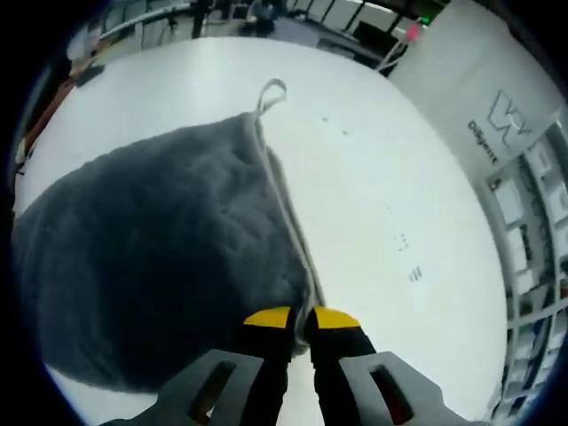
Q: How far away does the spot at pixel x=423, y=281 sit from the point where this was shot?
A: 177 mm
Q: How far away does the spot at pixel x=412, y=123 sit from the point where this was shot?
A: 395 mm
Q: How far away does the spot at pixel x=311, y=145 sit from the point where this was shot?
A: 198 mm
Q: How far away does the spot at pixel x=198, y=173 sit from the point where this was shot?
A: 127 mm
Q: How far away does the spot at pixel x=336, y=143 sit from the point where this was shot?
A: 216 mm
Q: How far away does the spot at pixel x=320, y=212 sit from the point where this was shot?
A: 165 mm
